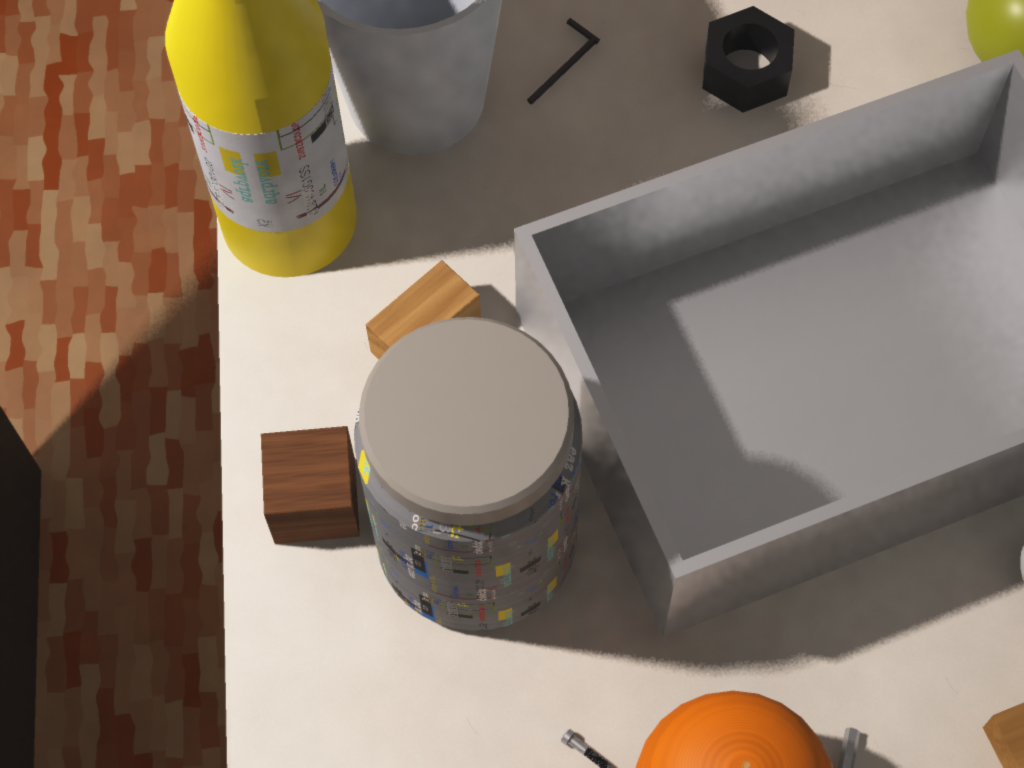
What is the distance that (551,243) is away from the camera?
2.473 feet

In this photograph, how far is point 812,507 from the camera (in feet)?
2.51

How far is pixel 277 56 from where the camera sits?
68.3cm

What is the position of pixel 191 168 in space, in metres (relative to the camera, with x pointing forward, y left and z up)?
(1.568, 0.268, 0.180)

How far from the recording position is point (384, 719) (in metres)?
0.73

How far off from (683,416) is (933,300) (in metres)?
0.12

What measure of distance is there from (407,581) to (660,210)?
18.4cm

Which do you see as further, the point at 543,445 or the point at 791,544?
the point at 791,544

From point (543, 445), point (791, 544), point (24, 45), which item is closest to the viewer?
point (543, 445)

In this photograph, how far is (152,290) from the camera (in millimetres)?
1520

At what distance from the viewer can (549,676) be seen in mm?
740

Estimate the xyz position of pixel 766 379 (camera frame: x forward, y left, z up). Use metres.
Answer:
(0.790, -0.107, 0.002)

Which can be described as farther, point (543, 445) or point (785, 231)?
point (785, 231)

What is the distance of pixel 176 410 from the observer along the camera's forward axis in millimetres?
1475

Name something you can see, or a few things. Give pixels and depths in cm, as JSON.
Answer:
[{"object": "jar", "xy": [471, 471], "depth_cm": 63.9}, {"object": "cube", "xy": [309, 485], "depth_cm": 73.8}]

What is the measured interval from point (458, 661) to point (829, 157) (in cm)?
25.8

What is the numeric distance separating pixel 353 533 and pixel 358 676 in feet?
0.19

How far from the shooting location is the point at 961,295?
80.6cm
